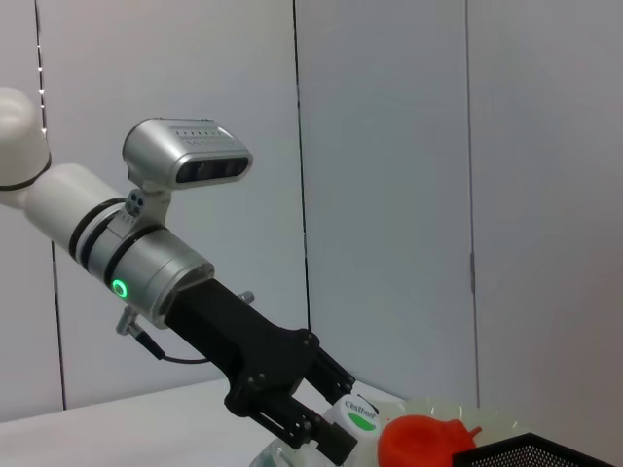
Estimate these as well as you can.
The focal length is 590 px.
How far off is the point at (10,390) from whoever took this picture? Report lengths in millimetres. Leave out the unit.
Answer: 826
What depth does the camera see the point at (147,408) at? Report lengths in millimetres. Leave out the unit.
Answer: 837
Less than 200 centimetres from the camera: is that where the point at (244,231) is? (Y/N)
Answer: Y
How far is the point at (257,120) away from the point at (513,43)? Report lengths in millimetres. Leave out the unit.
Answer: 473
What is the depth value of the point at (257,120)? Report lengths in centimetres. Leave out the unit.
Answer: 98.0
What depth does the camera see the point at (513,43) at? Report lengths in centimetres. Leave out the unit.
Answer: 61.6
